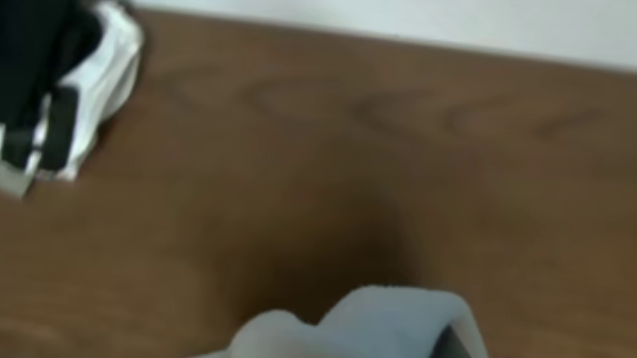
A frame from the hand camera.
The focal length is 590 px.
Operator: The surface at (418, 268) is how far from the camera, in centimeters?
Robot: 52.0 centimeters
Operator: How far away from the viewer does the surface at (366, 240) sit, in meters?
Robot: 0.531 meters
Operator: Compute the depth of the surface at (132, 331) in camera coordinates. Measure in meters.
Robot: 0.484 meters
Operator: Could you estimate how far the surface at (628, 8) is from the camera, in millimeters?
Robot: 571 millimeters
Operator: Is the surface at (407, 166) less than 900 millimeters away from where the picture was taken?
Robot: yep
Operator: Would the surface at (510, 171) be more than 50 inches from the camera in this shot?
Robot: nope
